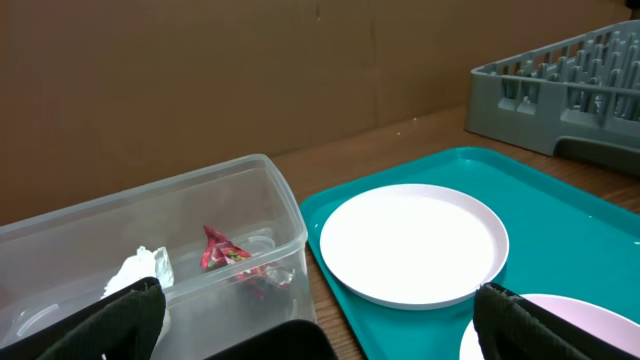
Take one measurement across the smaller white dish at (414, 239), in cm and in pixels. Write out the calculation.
Real size ≈ 18.0 cm
Edges: (320, 247), (508, 247)
Apparent size = 508 - 320 = 188 px
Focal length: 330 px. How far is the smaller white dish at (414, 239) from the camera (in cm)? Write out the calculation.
Distance from the camera = focal length * real size / apparent size = 330 * 18.0 / 188 = 31.6 cm
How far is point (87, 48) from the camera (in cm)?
46.9
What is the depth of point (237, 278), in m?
0.214
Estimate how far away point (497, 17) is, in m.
0.644
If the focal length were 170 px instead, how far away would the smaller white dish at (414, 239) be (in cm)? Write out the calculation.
Distance from the camera = focal length * real size / apparent size = 170 * 18.0 / 188 = 16.3 cm
